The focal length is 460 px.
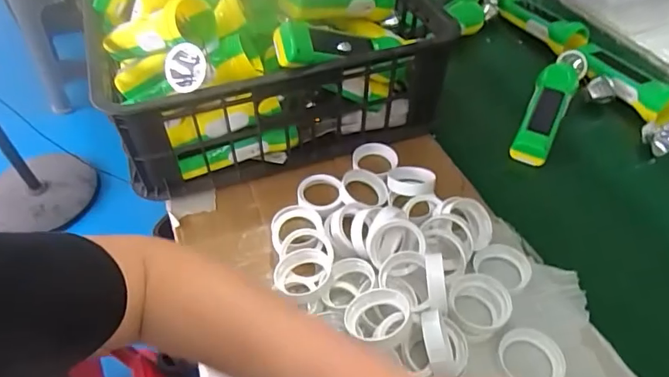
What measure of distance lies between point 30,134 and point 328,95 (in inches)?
57.06

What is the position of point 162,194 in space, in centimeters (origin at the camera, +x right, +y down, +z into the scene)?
(-19.9, 0.6, 52.9)

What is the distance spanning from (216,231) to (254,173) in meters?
0.09

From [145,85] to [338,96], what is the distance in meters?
0.21

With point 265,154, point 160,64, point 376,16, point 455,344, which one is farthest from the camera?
point 376,16

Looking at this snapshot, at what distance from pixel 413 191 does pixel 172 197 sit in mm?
275

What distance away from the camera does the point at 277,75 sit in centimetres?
46.2

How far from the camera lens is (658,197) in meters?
0.60

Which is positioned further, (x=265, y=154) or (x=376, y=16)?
(x=376, y=16)

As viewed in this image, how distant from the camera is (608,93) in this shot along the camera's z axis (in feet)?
2.13

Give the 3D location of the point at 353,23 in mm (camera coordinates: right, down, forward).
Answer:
(23, -210, 596)

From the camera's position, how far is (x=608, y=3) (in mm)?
854

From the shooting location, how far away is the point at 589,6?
0.85m

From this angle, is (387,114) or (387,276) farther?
(387,114)

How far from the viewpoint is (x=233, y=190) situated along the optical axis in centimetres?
53.9

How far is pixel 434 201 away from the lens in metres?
0.49

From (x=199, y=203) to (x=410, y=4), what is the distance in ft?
1.20

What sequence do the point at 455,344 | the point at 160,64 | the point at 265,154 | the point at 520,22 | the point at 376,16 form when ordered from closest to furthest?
the point at 455,344
the point at 160,64
the point at 265,154
the point at 376,16
the point at 520,22

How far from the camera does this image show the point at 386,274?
429mm

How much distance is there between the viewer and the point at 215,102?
463 mm

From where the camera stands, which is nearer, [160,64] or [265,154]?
[160,64]

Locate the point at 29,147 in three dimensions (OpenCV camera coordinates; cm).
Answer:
(-105.7, -14.3, 156.9)

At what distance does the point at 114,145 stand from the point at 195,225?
5.291 ft
